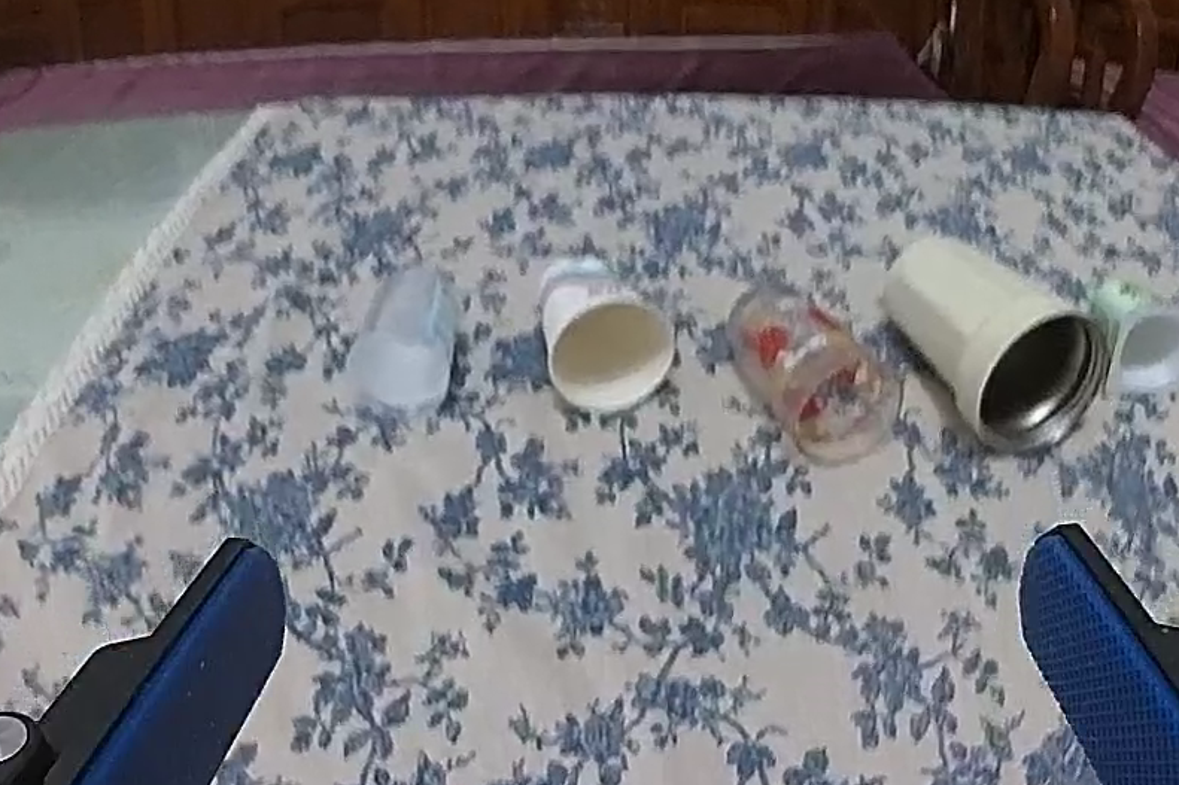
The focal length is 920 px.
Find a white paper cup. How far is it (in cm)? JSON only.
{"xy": [611, 341], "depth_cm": 50.9}
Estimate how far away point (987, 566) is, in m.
0.419
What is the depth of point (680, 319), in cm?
60.4
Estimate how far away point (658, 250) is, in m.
0.679
